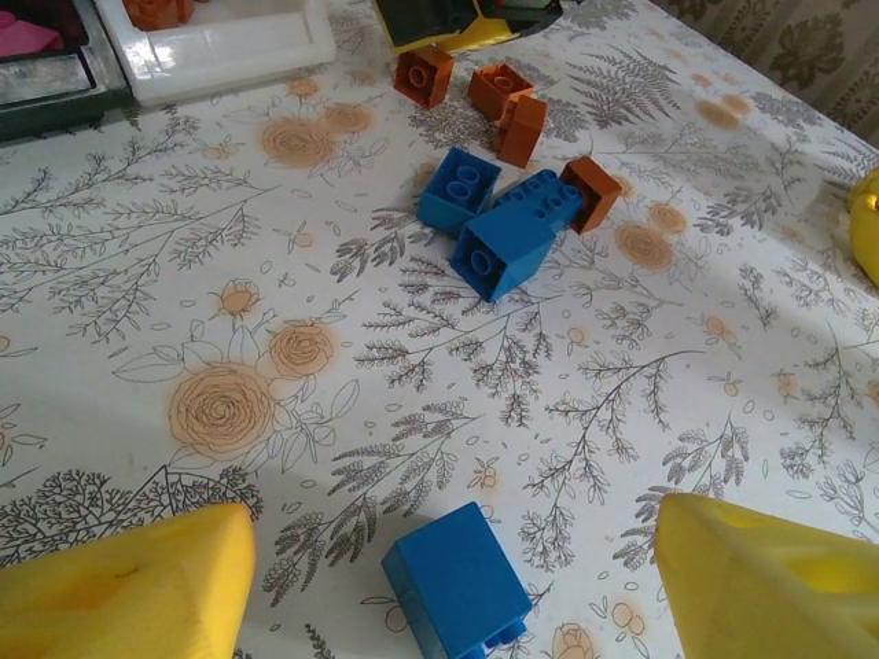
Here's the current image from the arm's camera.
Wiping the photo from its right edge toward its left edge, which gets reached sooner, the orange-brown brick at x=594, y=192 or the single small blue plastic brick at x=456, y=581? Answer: the orange-brown brick
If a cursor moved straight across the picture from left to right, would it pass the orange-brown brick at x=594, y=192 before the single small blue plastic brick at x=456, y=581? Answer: no
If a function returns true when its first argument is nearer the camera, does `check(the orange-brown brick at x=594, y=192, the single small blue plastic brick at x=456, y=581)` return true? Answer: no
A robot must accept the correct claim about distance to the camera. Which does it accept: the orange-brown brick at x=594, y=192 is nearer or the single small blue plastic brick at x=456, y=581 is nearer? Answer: the single small blue plastic brick is nearer
